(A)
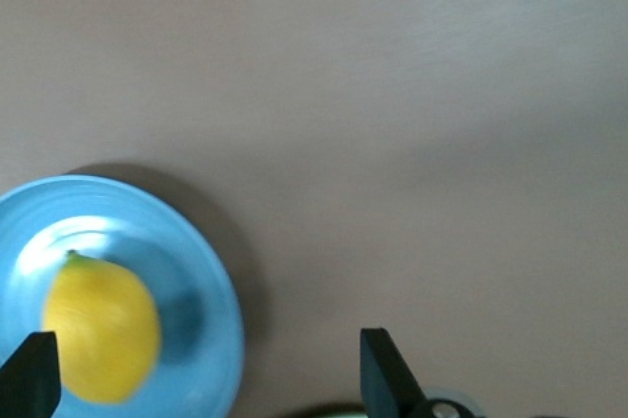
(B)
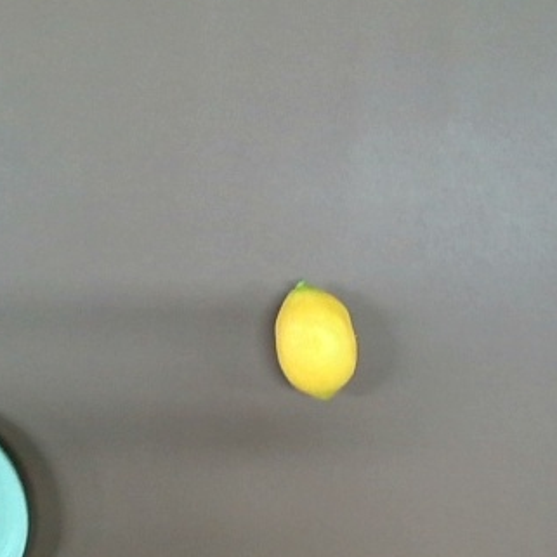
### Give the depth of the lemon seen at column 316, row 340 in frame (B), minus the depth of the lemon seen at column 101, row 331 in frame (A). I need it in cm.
22.4 centimeters

